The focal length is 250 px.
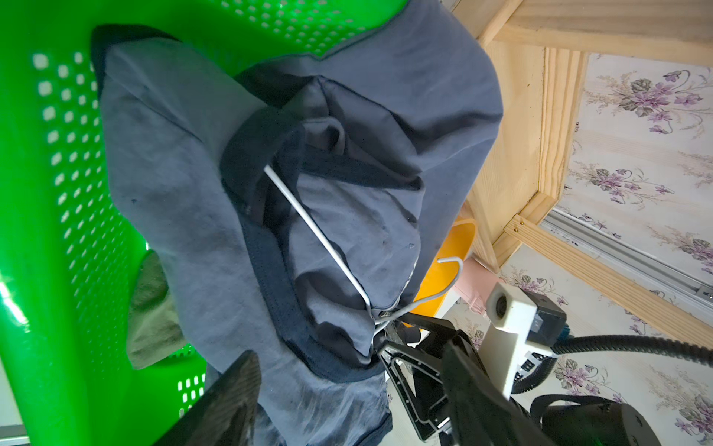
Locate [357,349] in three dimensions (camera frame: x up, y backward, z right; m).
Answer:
(-0.096, -0.199, 0.004)

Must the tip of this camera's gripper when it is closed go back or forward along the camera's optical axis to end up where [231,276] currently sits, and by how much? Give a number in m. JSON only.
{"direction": "forward", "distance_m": 0.035}

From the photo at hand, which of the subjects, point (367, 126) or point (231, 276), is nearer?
point (231, 276)

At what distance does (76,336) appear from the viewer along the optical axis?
113 mm

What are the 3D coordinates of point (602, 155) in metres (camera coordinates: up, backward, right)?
(0.126, -0.517, 0.519)

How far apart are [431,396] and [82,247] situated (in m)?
0.246

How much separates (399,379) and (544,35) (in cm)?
29.4

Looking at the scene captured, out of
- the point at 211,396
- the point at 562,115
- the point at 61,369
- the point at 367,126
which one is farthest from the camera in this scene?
the point at 562,115

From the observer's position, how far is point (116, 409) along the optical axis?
7.40 inches

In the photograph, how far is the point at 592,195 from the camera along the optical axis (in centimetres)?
61.7

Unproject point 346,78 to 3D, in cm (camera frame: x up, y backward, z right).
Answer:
(7.8, -14.7, -0.4)

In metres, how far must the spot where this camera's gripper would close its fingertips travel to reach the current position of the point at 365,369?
0.120

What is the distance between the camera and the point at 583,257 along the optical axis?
1.733 feet

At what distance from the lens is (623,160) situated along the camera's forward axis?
0.494 metres

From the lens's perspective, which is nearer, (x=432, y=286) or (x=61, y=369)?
(x=61, y=369)

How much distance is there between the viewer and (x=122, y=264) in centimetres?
16.6

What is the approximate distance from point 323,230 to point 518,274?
82.6 centimetres

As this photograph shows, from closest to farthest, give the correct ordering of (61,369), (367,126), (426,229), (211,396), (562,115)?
(211,396), (61,369), (367,126), (426,229), (562,115)

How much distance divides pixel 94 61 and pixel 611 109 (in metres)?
0.662

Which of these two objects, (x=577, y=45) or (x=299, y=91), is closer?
(x=299, y=91)

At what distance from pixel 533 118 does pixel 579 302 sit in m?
0.546

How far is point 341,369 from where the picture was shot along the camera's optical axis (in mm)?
181

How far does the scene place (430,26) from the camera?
122 mm

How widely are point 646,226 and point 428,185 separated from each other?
2.325 ft

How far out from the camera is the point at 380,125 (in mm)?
169

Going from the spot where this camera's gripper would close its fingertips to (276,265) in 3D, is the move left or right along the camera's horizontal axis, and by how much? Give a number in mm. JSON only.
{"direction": "left", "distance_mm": 40}

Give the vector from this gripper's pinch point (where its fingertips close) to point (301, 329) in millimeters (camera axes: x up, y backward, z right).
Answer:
(-13, -61, -32)
